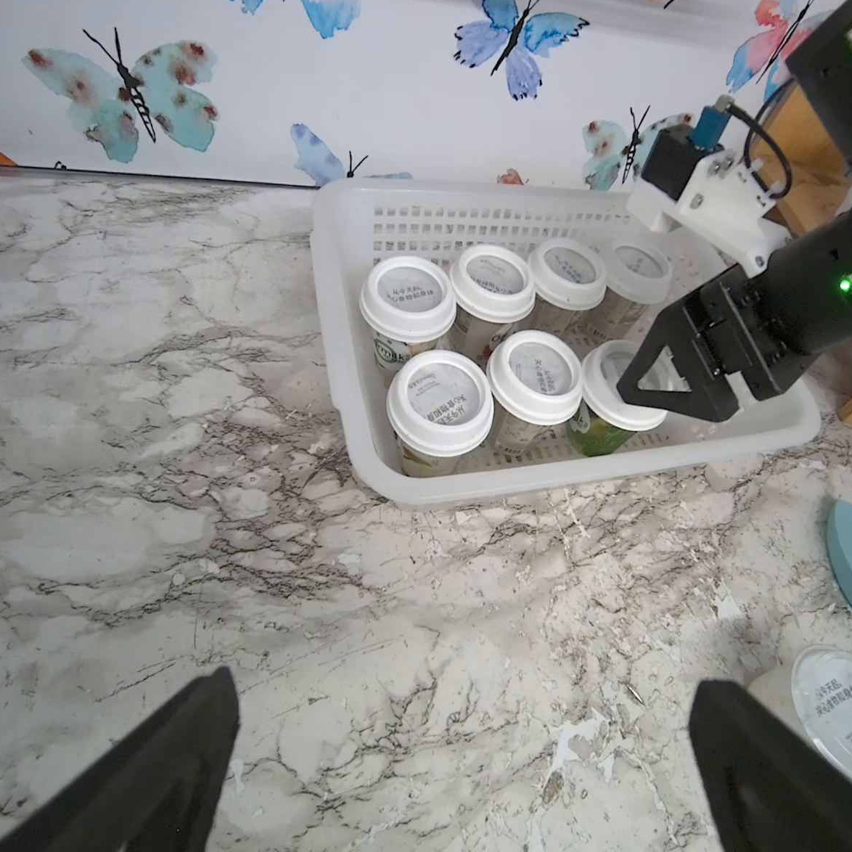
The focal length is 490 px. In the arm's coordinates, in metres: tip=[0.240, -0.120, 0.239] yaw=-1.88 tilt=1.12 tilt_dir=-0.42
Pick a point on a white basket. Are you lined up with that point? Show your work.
White basket: at (379, 218)
Where the gripper would land if lowered straight down: (371, 772)
Offset right in the picture ≈ -0.036 m
Offset up in the picture ≈ 0.347 m
Picture right, in the arm's axes = (cos(yaw), sin(yaw)) = (cos(-1.88), sin(-1.88)) = (-0.304, -0.953)
Picture up, in the arm's axes = (-sin(yaw), cos(yaw)) = (0.953, -0.304)
Move = offset right * picture right + offset up * picture up = -0.036 * (-0.304, -0.953) + 0.347 * (0.953, -0.304) = (0.342, -0.071) m
Goal = tip + move = (0.240, -0.120) + (0.342, -0.071) = (0.582, -0.191) m
Distance to move = sqrt(0.342^2 + (-0.071)^2) = 0.349 m
Lined up (within 0.02 m)? 0.349 >= 0.02, so no
